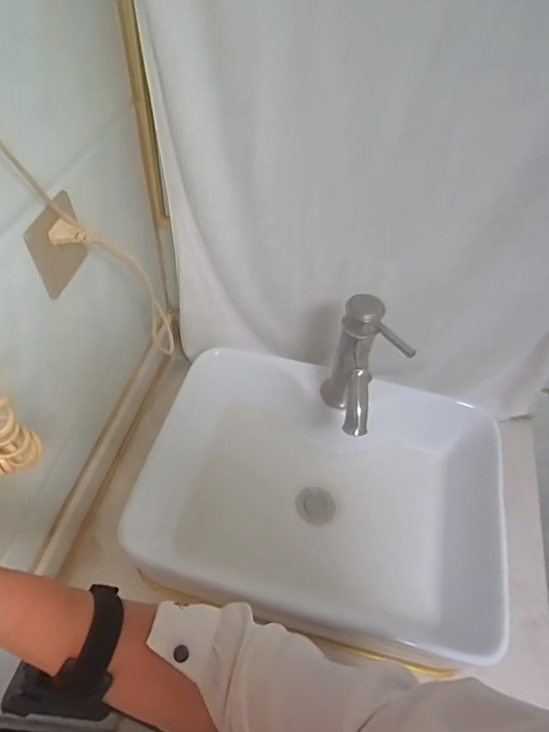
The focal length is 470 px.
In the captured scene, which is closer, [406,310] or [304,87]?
[304,87]

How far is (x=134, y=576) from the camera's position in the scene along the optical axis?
65.8 cm

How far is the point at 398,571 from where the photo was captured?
2.180ft

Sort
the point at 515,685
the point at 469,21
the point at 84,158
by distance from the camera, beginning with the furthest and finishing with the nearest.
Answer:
the point at 515,685 > the point at 84,158 > the point at 469,21

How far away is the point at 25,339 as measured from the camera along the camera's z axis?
1.667 ft

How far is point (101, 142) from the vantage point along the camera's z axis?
58.6cm

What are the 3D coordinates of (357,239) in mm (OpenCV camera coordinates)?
(114, -174, 685)

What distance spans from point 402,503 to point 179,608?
454 millimetres

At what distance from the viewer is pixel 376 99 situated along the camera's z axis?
556mm

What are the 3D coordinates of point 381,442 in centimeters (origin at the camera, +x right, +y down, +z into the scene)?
(16.7, 12.2, 75.2)

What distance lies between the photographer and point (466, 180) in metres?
0.627

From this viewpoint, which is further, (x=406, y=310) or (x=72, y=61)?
(x=406, y=310)

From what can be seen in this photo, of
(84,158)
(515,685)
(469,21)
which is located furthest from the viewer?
(515,685)

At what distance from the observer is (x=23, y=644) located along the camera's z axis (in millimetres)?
288

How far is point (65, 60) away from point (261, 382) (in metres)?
0.469

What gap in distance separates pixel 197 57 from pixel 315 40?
5.18 inches

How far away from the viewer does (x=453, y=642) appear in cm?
57.7

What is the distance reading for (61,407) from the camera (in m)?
0.605

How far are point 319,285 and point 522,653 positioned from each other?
0.581m

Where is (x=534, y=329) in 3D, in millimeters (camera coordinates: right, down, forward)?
(379, -51, 729)

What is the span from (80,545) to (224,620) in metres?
0.421

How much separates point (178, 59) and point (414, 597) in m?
0.730

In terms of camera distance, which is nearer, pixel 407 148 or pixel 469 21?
pixel 469 21
